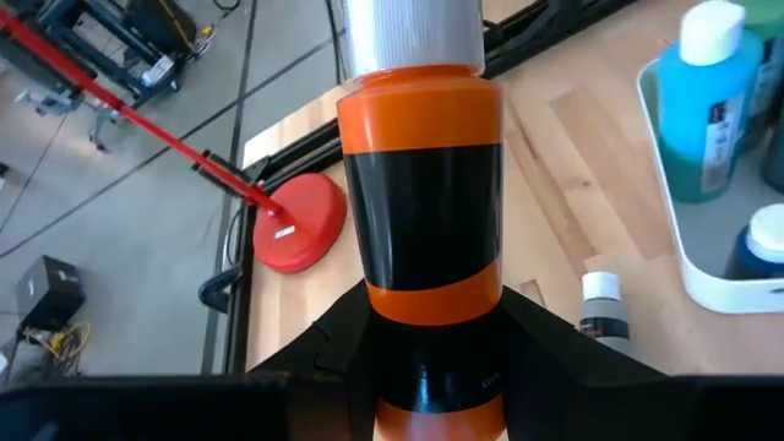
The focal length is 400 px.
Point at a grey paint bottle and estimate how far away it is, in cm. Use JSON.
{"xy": [605, 312], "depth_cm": 29.4}
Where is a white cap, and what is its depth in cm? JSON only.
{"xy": [407, 32], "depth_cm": 7.0}
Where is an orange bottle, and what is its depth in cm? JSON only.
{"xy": [420, 115], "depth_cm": 6.9}
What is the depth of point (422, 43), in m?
0.070
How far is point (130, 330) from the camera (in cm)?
215.7
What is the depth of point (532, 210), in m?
0.399
